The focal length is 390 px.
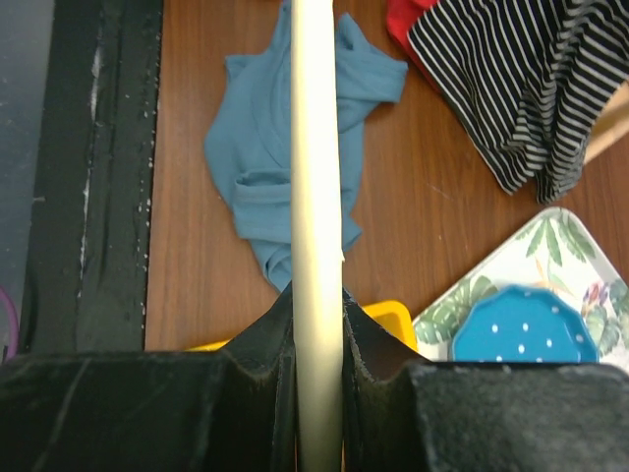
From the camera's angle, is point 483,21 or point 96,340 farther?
point 483,21

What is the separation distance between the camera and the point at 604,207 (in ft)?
1.755

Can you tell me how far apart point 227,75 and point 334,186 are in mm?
416

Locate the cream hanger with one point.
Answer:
[316, 147]

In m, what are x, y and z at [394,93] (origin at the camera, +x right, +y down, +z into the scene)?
(0.086, -0.177, 0.460)

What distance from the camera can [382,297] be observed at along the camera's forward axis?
0.452 metres

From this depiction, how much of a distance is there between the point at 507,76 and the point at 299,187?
0.441 meters

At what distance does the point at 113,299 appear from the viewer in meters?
0.391

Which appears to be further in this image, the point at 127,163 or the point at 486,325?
the point at 486,325

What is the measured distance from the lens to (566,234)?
0.509 metres

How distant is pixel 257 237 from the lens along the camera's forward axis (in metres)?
0.403

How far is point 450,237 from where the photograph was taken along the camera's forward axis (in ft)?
1.575

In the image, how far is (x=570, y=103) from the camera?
1.270 ft

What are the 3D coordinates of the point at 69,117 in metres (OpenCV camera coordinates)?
(-0.267, -0.132, 0.404)

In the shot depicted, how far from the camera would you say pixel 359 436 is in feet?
0.197

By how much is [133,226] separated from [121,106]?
134 millimetres

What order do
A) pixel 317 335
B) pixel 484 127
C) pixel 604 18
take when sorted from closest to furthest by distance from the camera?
pixel 317 335 → pixel 604 18 → pixel 484 127

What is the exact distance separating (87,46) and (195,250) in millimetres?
252
